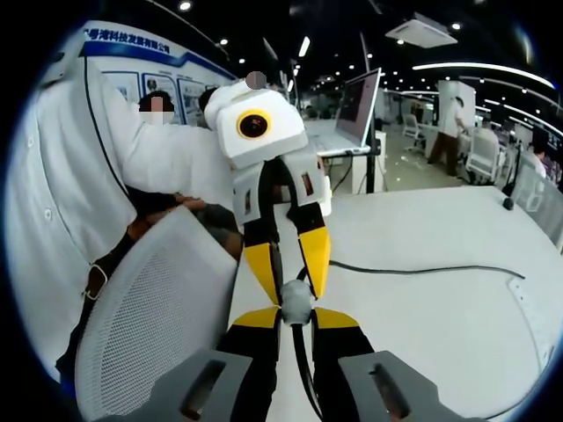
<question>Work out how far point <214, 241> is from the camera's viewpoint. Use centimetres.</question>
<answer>It's 34.1 centimetres away.</answer>
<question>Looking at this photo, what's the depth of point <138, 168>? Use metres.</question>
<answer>That's 0.227 metres.</answer>
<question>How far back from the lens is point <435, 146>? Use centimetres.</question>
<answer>244.2 centimetres, roughly.</answer>
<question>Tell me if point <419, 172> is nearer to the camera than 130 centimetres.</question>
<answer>No</answer>
